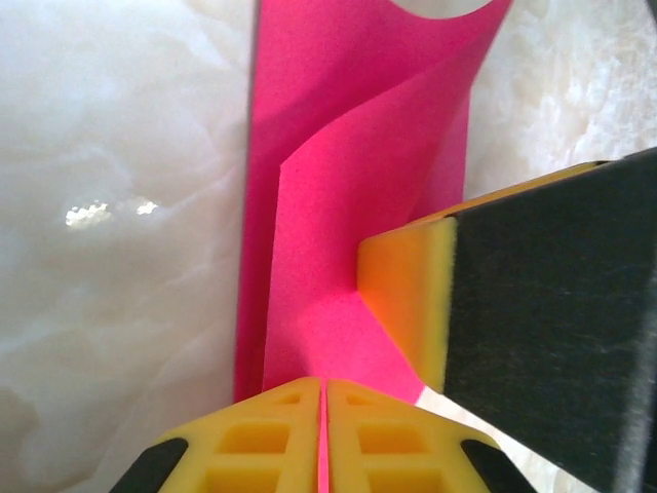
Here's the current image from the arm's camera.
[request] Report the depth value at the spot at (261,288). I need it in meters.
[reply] 0.10
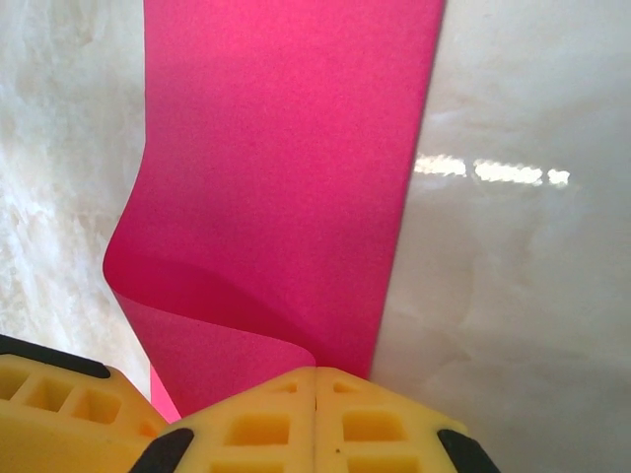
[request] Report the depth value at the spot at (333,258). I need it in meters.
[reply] 0.09
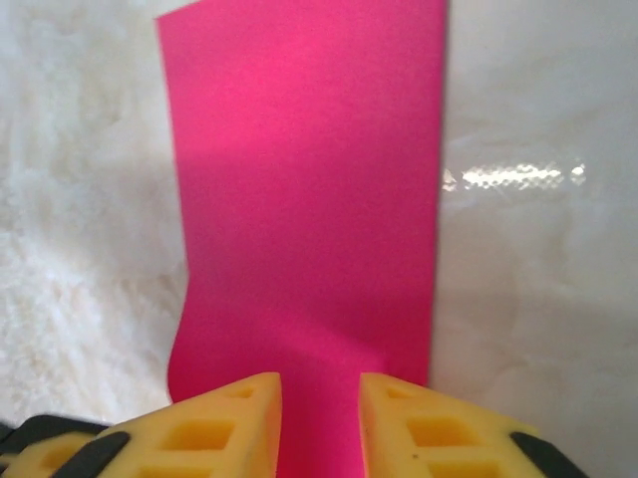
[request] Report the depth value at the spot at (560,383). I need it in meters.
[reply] 0.08
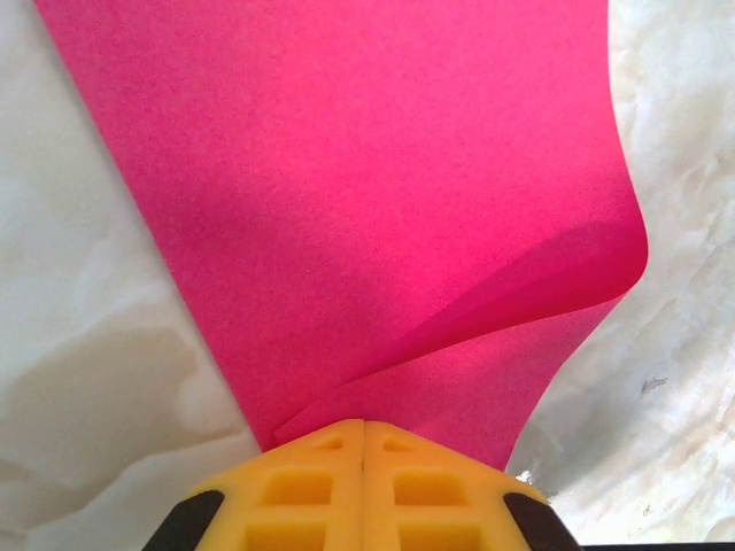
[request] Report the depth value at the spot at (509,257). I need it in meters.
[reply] 0.10
